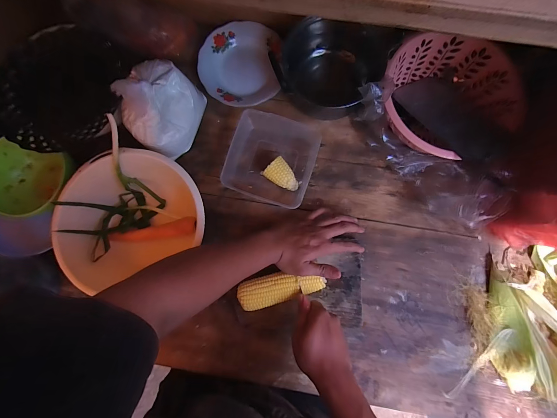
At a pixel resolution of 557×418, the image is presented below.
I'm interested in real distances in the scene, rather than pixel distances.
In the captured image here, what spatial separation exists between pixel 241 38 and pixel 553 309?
2.472ft

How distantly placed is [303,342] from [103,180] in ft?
1.440

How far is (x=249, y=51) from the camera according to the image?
21.80 inches

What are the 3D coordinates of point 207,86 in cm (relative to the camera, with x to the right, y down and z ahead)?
(-13.9, -23.9, 52.3)

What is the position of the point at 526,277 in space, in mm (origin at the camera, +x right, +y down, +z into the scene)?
(451, 125, 485)

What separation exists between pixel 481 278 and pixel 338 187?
0.315 metres

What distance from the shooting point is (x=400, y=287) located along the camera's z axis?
1.701 ft

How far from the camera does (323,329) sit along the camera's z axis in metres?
0.395

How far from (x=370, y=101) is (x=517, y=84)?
26.2 cm

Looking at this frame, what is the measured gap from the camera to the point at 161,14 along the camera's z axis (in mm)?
481

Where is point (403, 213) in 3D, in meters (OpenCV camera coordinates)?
(0.245, 0.008, 0.523)

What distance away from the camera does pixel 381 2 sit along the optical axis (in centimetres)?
14.7

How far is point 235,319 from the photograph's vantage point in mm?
496

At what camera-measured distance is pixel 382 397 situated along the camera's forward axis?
1.574 ft

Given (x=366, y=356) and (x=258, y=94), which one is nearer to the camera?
(x=366, y=356)

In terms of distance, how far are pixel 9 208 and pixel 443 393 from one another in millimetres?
864

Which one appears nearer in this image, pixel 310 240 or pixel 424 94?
pixel 310 240

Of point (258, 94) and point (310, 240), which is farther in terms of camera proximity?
point (258, 94)

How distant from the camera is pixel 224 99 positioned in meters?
0.525

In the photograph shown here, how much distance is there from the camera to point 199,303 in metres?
0.311

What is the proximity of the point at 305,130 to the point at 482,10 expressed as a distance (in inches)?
14.76
